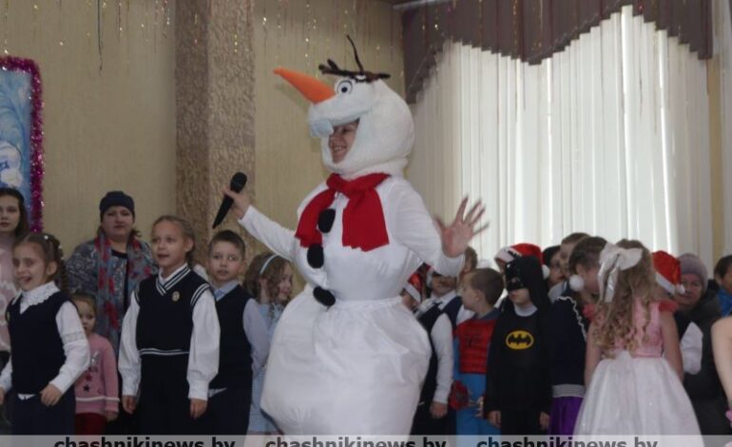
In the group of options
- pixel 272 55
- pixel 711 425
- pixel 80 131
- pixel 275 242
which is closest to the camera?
pixel 275 242

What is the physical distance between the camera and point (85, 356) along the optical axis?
4.35 meters

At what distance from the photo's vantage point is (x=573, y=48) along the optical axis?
8266 mm

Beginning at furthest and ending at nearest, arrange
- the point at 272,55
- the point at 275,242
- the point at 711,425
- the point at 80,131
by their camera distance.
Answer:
the point at 272,55, the point at 80,131, the point at 711,425, the point at 275,242

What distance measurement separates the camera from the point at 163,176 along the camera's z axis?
7449 mm

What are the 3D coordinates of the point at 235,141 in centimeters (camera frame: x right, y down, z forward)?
(-85, -53, 723)

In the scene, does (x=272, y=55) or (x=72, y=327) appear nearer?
(x=72, y=327)

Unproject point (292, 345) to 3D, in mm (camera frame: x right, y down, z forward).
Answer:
(-246, 408, 3734)

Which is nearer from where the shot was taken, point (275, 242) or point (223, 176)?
point (275, 242)

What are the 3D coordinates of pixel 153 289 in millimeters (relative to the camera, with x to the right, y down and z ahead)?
(-873, 271, 4590)

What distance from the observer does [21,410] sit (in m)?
4.40

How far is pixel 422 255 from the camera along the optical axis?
12.1 feet

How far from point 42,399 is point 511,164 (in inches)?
200

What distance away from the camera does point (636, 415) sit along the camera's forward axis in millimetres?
4223

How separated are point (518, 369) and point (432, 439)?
30.1 inches

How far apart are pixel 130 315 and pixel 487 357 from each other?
176 centimetres

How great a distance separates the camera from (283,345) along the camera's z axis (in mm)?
3764

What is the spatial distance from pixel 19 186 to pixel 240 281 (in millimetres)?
1466

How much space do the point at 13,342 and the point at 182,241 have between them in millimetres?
775

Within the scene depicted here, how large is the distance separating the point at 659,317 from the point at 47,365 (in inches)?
94.2

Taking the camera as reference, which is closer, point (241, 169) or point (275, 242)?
point (275, 242)

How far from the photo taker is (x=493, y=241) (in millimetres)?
8719

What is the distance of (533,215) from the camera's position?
8.49 metres
